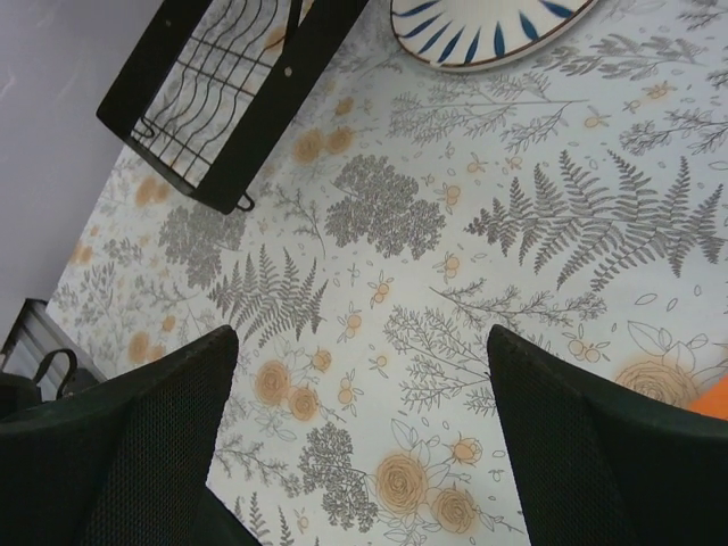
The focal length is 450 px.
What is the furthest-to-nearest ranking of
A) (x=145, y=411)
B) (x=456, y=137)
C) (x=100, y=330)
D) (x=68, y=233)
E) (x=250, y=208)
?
(x=68, y=233) > (x=100, y=330) > (x=250, y=208) > (x=456, y=137) > (x=145, y=411)

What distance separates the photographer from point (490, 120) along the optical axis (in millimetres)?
356

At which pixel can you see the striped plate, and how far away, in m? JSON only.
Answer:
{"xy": [489, 22], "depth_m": 0.373}

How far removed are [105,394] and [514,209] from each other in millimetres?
296

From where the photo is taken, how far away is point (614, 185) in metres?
0.293

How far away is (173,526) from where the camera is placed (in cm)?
10.1

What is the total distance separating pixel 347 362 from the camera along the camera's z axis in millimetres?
364

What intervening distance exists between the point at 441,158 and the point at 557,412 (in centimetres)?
30.5

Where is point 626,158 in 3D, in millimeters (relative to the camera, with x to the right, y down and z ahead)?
(174, -79, 294)

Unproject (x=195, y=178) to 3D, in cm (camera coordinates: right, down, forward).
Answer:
(-19.6, -11.6, 51.6)

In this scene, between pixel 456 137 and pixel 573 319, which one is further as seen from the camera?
pixel 456 137

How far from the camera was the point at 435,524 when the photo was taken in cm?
29.5

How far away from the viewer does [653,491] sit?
0.063 meters

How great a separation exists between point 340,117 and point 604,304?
11.77 inches

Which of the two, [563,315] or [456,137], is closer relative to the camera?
[563,315]

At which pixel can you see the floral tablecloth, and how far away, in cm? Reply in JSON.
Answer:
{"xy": [375, 295], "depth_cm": 36.7}

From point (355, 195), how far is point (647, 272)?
23.8 cm

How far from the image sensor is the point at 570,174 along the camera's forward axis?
0.311 metres

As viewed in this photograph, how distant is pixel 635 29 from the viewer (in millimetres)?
315
